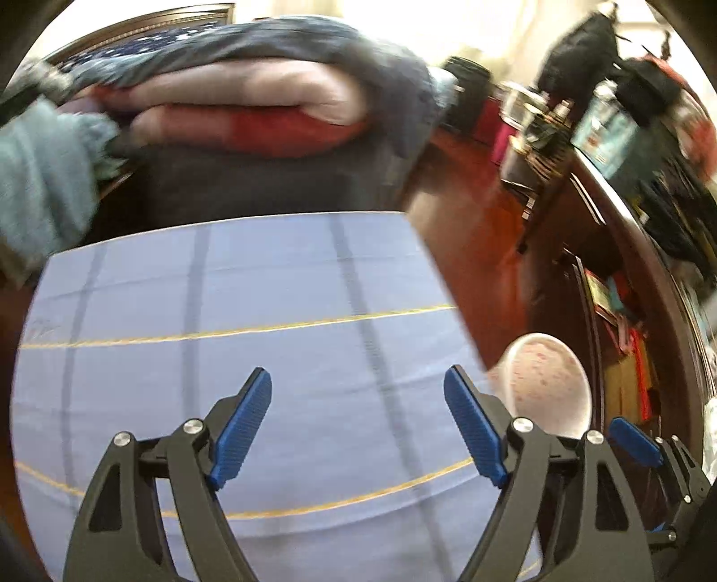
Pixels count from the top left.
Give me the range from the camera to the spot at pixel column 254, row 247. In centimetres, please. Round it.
about 29 cm

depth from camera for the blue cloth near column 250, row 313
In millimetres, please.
about 242 mm

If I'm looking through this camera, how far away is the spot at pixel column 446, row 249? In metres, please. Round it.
about 1.12 m

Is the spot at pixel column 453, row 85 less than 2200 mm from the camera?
yes

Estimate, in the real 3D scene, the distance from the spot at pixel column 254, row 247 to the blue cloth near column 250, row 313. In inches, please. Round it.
about 3 in

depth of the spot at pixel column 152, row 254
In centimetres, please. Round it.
about 26 cm

